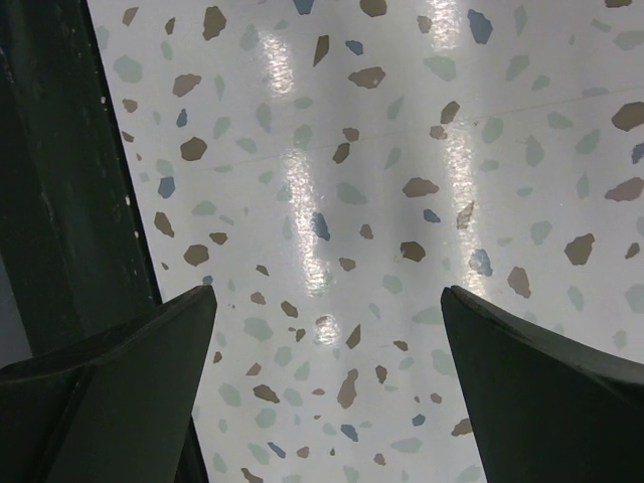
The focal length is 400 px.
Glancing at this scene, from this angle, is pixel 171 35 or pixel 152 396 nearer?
pixel 152 396

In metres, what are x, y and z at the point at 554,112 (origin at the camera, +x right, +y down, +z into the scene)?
(0.126, -0.076, 0.220)

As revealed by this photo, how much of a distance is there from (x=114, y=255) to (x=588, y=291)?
31.1cm

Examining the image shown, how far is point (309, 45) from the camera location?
0.234 meters

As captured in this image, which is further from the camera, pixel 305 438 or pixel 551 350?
pixel 305 438

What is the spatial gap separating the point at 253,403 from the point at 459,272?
17.3 cm

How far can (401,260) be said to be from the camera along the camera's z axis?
250 mm

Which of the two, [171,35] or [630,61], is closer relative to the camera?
[630,61]

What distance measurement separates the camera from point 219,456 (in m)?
0.302

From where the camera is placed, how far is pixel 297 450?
11.41 inches

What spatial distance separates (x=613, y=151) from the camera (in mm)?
219

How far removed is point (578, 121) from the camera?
0.219 m

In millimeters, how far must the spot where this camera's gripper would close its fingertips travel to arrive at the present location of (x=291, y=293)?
120

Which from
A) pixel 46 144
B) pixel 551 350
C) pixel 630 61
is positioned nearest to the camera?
pixel 551 350

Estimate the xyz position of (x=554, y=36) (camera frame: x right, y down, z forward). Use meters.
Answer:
(0.123, -0.115, 0.213)

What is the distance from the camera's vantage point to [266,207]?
0.845 ft

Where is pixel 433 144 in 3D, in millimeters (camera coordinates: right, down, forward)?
(61, -61, 234)

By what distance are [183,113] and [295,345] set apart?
17.1 centimetres

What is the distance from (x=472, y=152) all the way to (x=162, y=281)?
8.76 inches

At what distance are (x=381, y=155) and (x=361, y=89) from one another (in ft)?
0.133

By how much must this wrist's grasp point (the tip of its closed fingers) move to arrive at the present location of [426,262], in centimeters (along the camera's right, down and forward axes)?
(6.2, -0.9, 9.9)

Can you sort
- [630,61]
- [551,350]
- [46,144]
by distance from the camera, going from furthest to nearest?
[46,144] → [630,61] → [551,350]

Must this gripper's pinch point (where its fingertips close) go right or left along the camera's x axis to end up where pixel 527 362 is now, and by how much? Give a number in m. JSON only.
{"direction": "right", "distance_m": 0.044}

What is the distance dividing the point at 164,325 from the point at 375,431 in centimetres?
21.7

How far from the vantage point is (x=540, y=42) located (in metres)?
0.215

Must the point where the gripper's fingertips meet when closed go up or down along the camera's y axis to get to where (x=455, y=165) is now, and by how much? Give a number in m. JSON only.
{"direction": "up", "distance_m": 0.067}

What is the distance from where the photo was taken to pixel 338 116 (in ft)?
0.785
